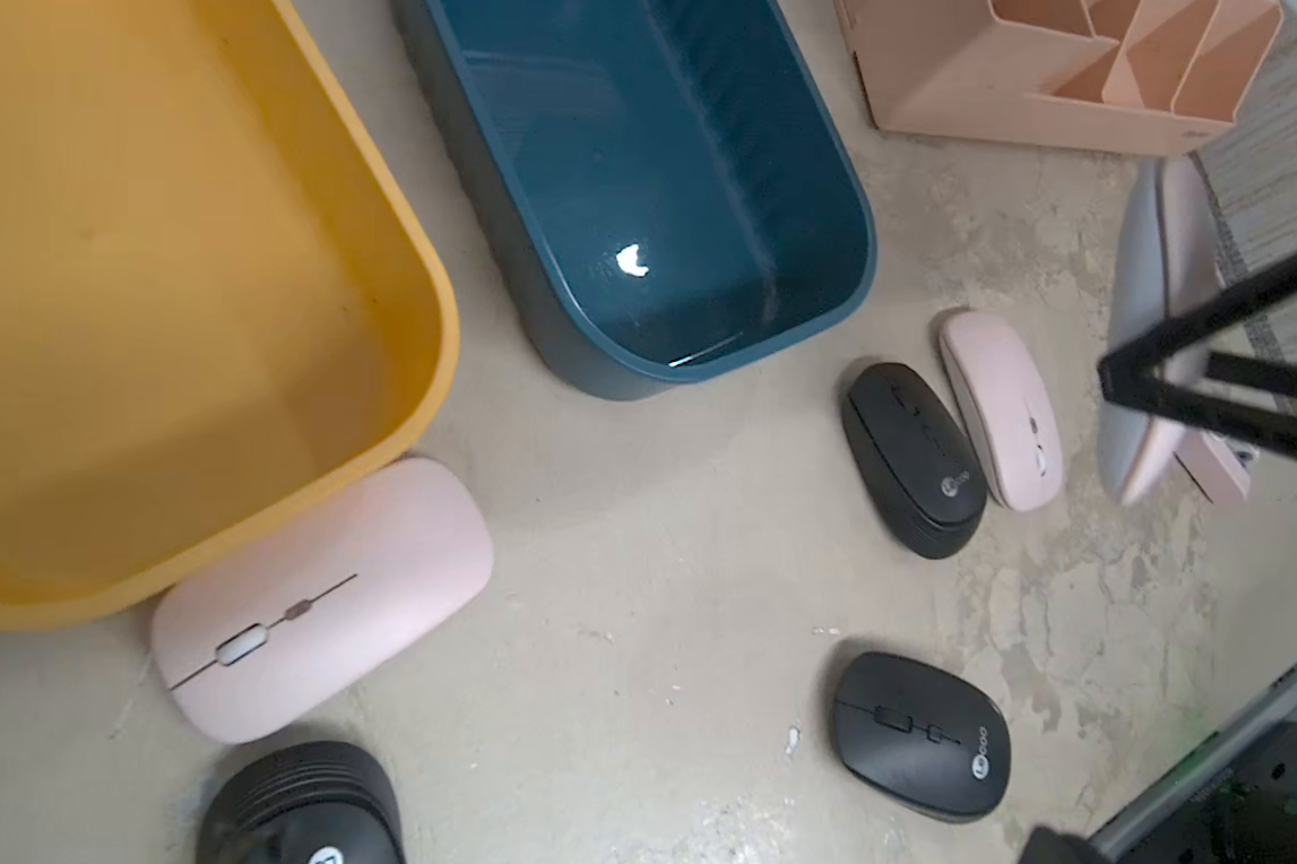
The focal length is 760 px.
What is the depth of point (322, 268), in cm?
29.5
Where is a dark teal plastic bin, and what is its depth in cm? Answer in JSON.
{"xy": [642, 141], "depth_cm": 37.7}
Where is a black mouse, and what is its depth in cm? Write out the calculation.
Position in the image: (922, 731)
Edges: (835, 692), (1007, 778)
Apparent span = sqrt((1007 - 835)**2 + (778 - 692)**2) = 192 px
True span ~ 8.6 cm
Distance from the camera = focal length * true span / apparent span = 760 * 8.6 / 192 = 34.0 cm
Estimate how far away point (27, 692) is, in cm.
22.9
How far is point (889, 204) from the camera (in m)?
0.446
